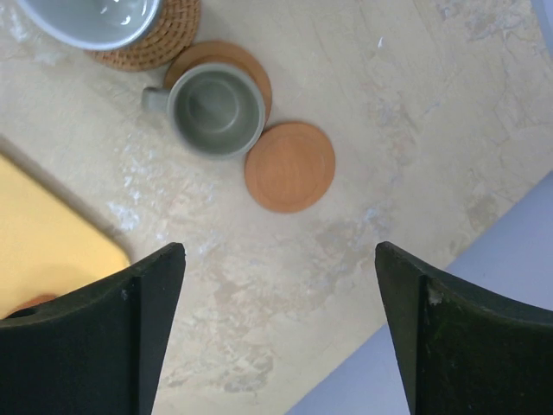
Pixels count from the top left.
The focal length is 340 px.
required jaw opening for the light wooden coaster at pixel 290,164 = 8.9 cm.
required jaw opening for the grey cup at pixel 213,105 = 6.7 cm.
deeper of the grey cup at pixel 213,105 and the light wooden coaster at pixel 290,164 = The light wooden coaster.
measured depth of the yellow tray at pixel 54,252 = 29.9 cm.
